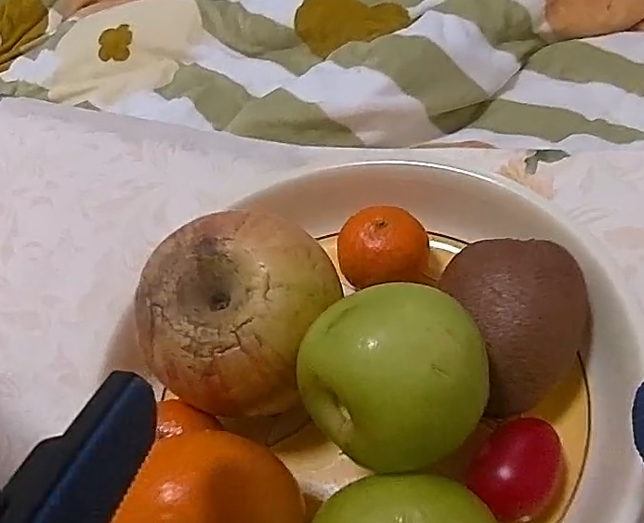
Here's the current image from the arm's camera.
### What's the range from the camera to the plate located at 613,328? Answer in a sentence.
The plate located at 613,328 lies at roughly 0.174 m from the camera.

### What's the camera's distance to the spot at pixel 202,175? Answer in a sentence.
Judging by eye, the spot at pixel 202,175 is 0.312 m from the camera.

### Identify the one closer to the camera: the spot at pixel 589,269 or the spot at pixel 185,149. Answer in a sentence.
Between the spot at pixel 589,269 and the spot at pixel 185,149, the lens is nearest to the spot at pixel 589,269.

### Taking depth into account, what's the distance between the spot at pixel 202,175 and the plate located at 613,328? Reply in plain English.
Straight-line distance, the spot at pixel 202,175 to the plate located at 613,328: 0.226 m.

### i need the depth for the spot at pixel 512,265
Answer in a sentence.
Looking through the camera, the spot at pixel 512,265 is about 0.181 m away.

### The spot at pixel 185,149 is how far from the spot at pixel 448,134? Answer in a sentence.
The straight-line distance between the spot at pixel 448,134 and the spot at pixel 185,149 is 0.316 m.

